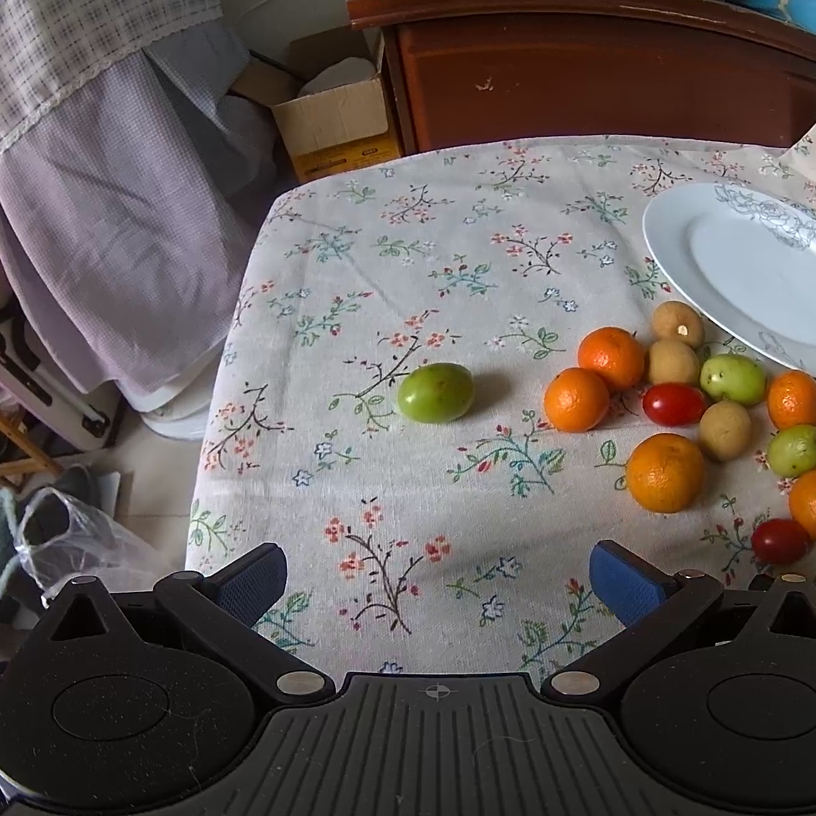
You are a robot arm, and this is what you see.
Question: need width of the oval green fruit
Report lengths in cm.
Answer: 3.5 centimetres

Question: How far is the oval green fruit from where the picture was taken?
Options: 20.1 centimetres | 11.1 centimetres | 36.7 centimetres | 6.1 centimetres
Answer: 20.1 centimetres

